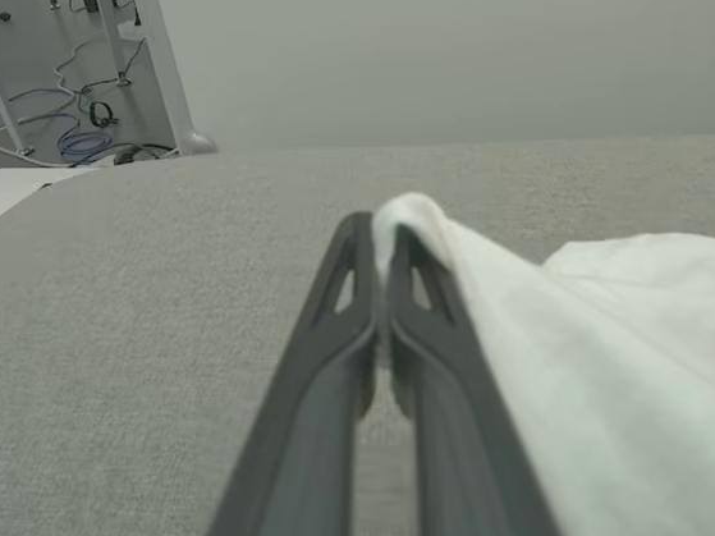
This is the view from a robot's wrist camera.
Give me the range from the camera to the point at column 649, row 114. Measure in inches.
about 25.1 inches
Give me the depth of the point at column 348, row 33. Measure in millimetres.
about 641 millimetres
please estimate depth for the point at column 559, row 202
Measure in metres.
about 0.358 metres
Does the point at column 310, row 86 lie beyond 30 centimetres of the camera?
yes
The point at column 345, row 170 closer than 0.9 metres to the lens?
yes
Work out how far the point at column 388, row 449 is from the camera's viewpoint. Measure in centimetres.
about 23.5 centimetres
